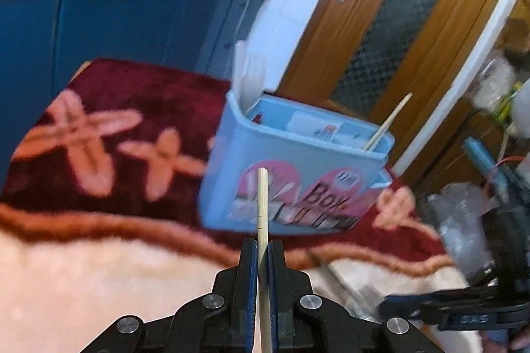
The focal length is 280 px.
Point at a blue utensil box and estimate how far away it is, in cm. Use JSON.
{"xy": [297, 173], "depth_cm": 22.1}
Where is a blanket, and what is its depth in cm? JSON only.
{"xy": [91, 293], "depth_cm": 15.2}
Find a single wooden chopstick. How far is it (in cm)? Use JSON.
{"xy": [262, 202], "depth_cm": 13.0}
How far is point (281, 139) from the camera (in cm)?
19.5
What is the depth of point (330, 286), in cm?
24.0
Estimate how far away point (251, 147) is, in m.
0.197
